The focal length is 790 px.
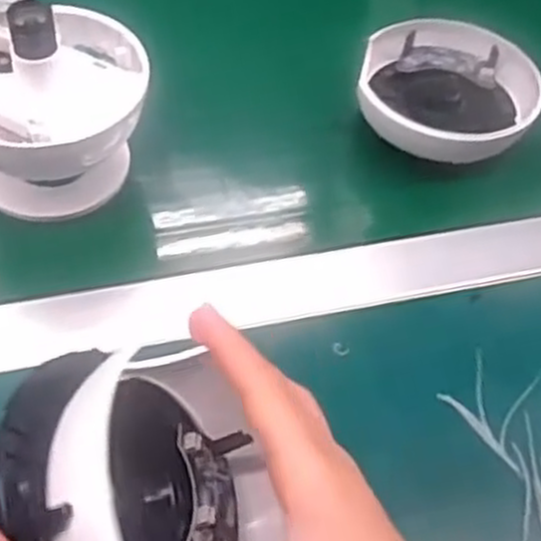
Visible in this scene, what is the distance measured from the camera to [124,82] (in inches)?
17.08

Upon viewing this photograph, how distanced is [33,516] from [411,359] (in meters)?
0.230

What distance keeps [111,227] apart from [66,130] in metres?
0.138

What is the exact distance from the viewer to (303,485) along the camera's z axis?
0.258 metres

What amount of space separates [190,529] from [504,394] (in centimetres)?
19.3

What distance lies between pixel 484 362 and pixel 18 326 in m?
0.319

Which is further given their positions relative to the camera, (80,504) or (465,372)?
(465,372)

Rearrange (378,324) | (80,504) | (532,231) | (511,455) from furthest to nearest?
(532,231) → (378,324) → (511,455) → (80,504)

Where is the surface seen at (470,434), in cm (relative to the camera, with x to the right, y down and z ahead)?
(10.0, 8.1, 40.5)

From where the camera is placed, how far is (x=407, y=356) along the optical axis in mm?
428

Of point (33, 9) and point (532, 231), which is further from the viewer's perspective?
point (532, 231)

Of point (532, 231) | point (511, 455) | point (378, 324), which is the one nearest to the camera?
point (511, 455)

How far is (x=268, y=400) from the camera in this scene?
27.0 centimetres

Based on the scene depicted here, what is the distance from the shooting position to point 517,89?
1.739 feet

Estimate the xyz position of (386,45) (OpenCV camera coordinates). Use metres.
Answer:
(0.079, -0.154, 0.538)

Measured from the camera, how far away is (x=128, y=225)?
0.541 meters

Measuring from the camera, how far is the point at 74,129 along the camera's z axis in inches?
16.12

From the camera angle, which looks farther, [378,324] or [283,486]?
[378,324]

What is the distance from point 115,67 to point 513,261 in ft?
1.063

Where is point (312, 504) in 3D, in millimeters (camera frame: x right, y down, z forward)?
(13, 74, 256)

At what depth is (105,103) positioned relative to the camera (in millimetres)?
424

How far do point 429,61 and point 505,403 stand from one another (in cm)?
24.8

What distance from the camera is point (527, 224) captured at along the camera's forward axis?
59.3cm
